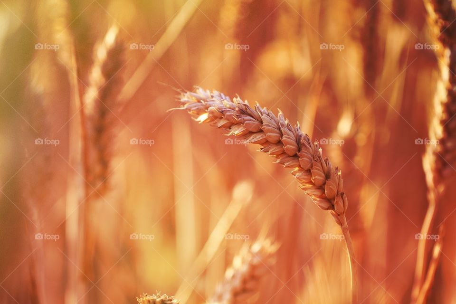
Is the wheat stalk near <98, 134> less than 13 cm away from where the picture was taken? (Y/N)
N
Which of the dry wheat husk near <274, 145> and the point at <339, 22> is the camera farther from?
point at <339, 22>
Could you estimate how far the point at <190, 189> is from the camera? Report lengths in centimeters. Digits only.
27.4
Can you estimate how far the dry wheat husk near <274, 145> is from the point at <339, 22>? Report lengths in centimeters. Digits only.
14.6
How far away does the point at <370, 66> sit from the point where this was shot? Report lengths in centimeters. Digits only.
25.8
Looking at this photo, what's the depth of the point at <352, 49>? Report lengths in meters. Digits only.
0.265
